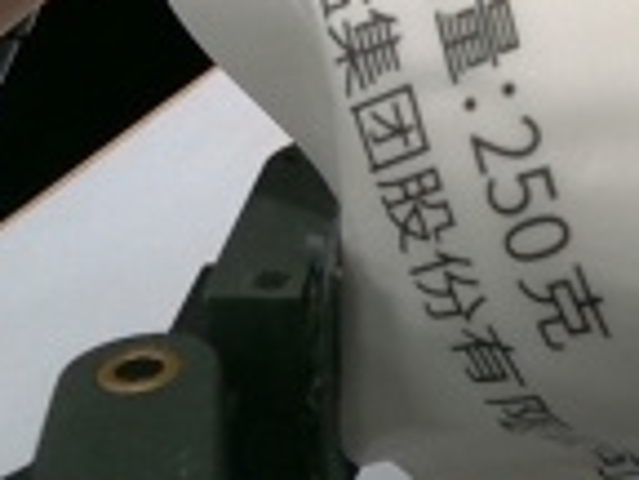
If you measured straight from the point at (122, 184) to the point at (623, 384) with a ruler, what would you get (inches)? 14.8
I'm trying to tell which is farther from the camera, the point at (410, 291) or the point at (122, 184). point at (122, 184)
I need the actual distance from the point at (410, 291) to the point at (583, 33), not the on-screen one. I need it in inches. 1.0
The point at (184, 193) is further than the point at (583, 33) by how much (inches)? 13.2
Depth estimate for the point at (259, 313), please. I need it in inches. 3.1
